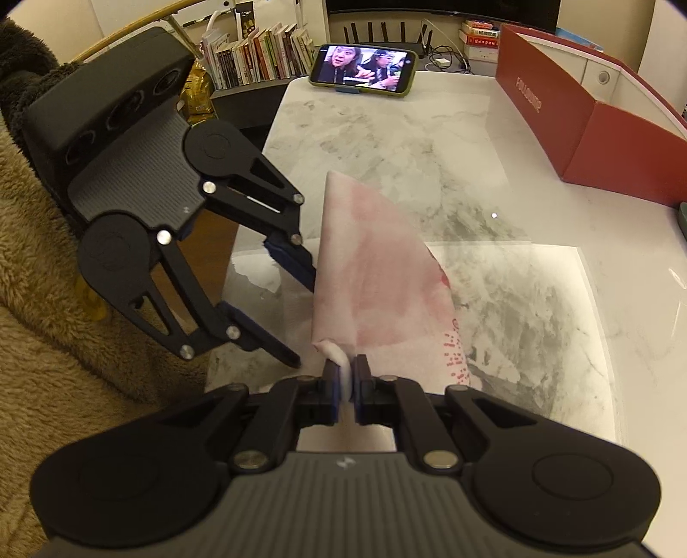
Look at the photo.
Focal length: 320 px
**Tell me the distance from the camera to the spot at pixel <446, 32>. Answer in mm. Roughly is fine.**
1181

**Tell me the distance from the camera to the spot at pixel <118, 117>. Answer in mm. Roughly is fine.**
101

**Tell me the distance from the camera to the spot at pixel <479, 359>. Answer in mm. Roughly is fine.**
197

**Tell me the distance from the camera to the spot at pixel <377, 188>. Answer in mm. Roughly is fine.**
281

